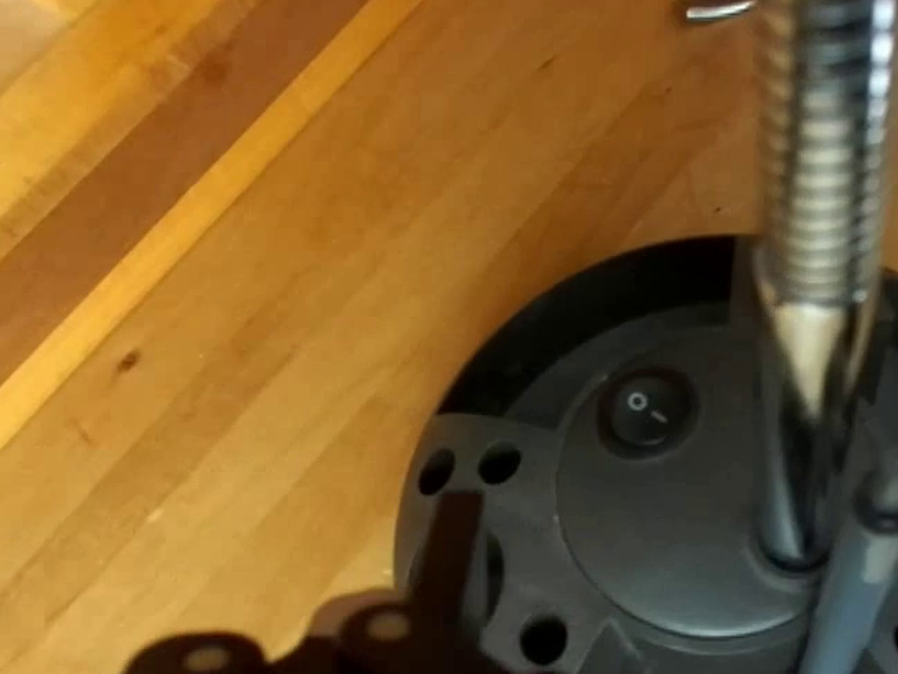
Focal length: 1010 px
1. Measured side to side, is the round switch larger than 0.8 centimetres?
Yes.
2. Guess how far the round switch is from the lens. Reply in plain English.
Roughly 20.4 centimetres from the viewpoint.
